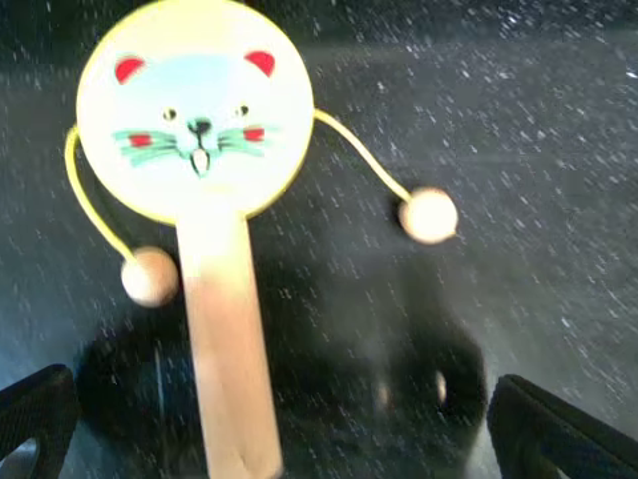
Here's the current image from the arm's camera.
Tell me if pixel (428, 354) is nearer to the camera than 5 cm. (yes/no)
No
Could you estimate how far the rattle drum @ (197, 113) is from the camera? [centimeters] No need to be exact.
Approximately 8 cm
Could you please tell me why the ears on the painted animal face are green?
They are actually red.
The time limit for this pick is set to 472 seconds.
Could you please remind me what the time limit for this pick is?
The time limit for this pick is 472 seconds.
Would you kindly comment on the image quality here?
The picture is somewhat soft and grainy, with bright glare on parts of the toy and reflections on the surface.
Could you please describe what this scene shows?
A wooden rattle drum with a cat-like face painted on its round head lies on a dark, shiny surface. Two wooden beads hang from yellow cords on either side of the head. Dark gripper fingertips are visible at the lower left and lower right edges.
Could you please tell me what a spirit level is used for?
A spirit level is used to check whether a surface is perfectly horizontal or vertical.
